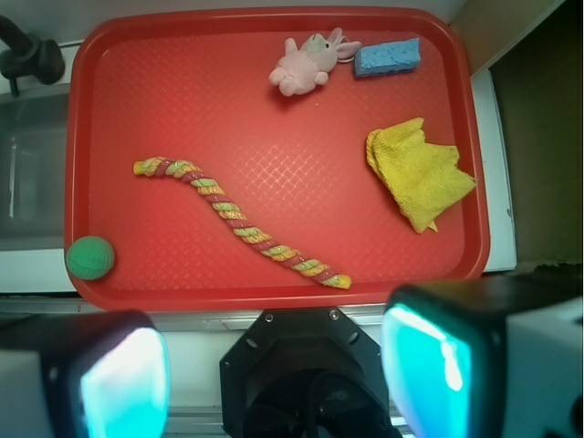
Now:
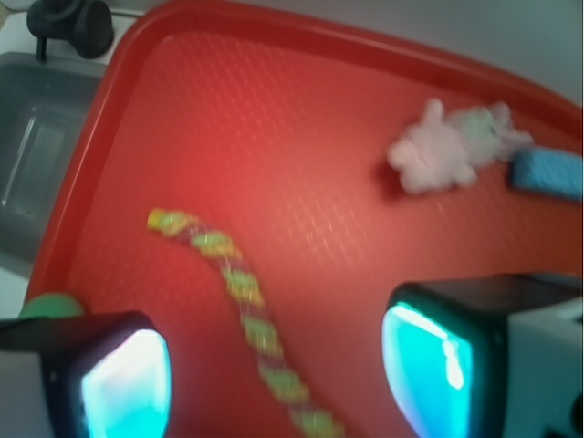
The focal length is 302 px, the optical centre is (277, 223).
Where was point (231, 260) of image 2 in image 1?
[196, 173]
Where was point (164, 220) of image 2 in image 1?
[145, 165]
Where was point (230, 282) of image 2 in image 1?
[200, 186]
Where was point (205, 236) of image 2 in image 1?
[175, 164]
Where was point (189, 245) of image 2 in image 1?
[165, 175]
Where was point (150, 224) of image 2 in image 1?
[136, 172]
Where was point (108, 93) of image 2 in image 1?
[78, 98]
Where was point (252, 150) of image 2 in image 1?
[187, 105]
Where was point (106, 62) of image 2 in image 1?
[66, 81]
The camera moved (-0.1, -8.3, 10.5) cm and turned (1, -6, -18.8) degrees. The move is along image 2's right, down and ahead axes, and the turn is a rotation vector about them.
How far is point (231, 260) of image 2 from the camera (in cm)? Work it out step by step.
In image 1: (196, 173)
Lens distortion: small
Corrected for the turn = (196, 173) rotated by (-1, 6, 18.8) degrees = (248, 161)
Shift in y = 161 − 260 = -99 px
Pixels from centre = 161 − 223 = -62 px
Depth = (focal length × move down − pixels from centre × move ahead) ÷ shift = (302 × (-8.3) − (-62) × 10.5) ÷ (-99) = (-2506.6 − (-651)) ÷ (-99) = -1855.6 ÷ (-99) = 18.7 cm
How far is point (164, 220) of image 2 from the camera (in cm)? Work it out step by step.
In image 1: (145, 165)
Lens distortion: small
Corrected for the turn = (145, 165) rotated by (-1, 6, 18.8) degrees = (205, 139)
Shift in y = 139 − 220 = -81 px
Pixels from centre = 139 − 223 = -84 px
Depth = (focal length × move down − pixels from centre × move ahead) ÷ shift = (302 × (-8.3) − (-84) × 10.5) ÷ (-81) = (-2506.6 − (-882)) ÷ (-81) = -1624.6 ÷ (-81) = 20.1 cm
